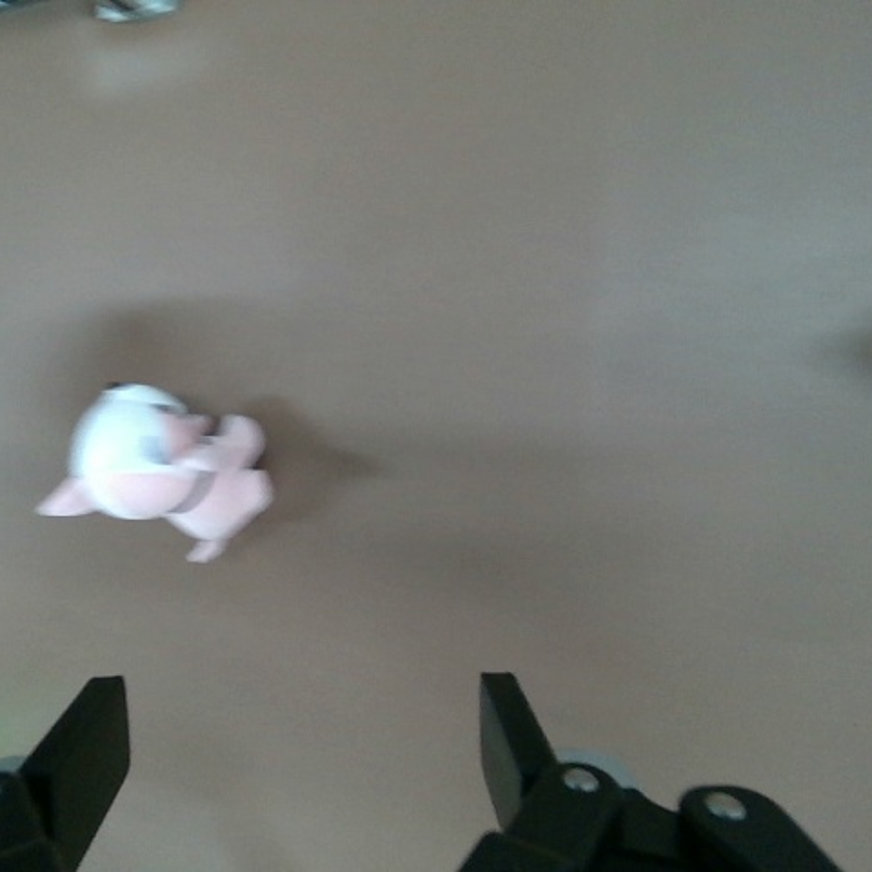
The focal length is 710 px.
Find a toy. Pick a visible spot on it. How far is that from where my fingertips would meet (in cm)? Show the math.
Where the fingertips would meet: at (303, 694), depth ≈ 16.4 cm
Toy: at (146, 462), depth ≈ 55.5 cm
Ahead = object depth - fingertip depth = 55.5 - 16.4 = 39.1 cm
Right of the fingertips ≈ -15.0 cm
Down from the fingertips ≈ -4.1 cm
Distance = √(ahead² + right² + down²) = √(39.1² + (-15.0)² + (-4.1)²) = 42.1 cm
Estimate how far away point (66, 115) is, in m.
0.750
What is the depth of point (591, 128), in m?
0.538
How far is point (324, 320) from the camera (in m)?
0.649
